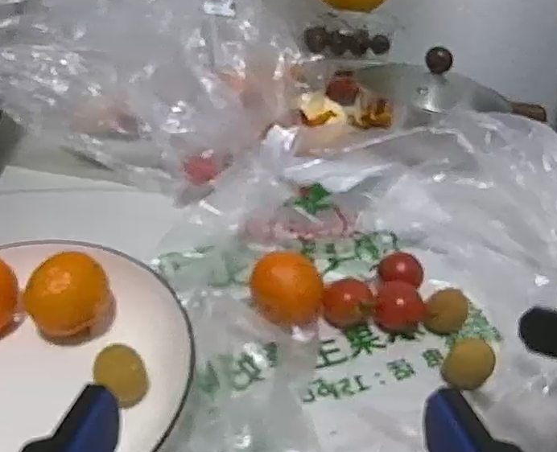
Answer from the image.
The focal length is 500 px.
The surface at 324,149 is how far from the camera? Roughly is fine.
12 in.
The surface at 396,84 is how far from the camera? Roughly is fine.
18 in.
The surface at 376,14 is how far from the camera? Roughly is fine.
22 in.
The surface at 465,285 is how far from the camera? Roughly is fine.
12 in.
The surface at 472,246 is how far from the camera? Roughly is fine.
13 in.
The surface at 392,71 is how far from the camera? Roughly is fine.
19 in.
